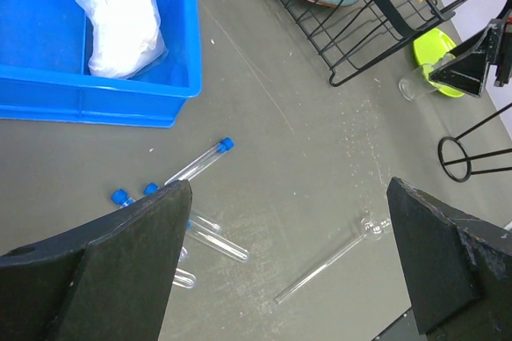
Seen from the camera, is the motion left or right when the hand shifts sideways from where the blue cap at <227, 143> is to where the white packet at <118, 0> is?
left
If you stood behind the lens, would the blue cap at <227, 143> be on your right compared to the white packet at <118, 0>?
yes
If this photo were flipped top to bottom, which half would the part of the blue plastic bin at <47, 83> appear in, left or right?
left
